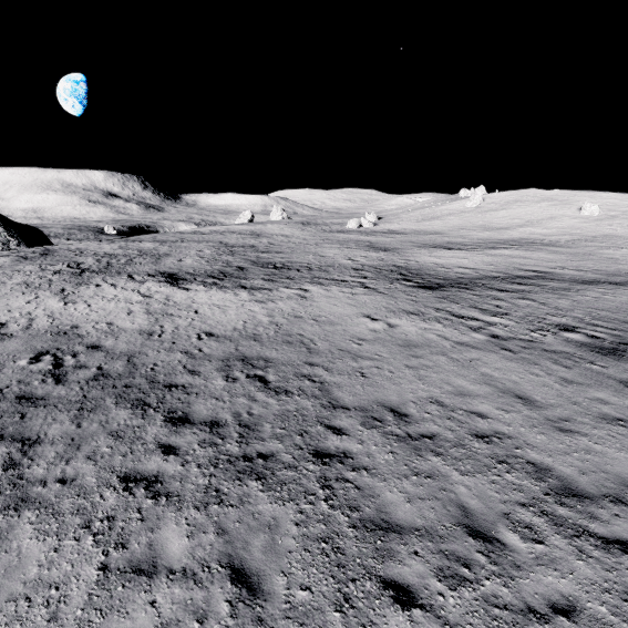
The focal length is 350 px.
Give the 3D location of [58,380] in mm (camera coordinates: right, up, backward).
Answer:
(-8385, -2169, -11946)

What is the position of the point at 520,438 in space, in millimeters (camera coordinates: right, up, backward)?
(5250, -3148, -8916)

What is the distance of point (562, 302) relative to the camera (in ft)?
71.5

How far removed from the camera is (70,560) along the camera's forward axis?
5.96 meters

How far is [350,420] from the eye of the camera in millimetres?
9699

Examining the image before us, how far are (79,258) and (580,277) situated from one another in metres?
47.6

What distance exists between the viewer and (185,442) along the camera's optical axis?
29.0ft

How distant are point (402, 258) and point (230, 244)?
26276mm

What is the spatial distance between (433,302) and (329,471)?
52.6 ft

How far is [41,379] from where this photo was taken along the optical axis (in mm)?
12019

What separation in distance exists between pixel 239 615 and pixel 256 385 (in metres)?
6.76

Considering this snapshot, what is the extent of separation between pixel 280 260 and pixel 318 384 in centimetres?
2788

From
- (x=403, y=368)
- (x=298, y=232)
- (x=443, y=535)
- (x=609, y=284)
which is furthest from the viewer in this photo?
(x=298, y=232)

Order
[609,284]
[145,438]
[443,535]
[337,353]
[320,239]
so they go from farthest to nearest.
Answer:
[320,239] > [609,284] > [337,353] > [145,438] > [443,535]

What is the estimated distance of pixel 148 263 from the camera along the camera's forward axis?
35464mm

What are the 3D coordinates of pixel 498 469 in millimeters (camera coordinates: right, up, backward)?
(4145, -3461, -7865)

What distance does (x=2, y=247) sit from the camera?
45.0 m

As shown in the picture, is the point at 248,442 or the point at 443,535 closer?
the point at 443,535

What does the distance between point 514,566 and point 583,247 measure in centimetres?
5166

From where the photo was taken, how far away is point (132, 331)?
1648cm

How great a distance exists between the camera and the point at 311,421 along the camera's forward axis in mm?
9654

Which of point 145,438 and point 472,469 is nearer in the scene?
point 472,469
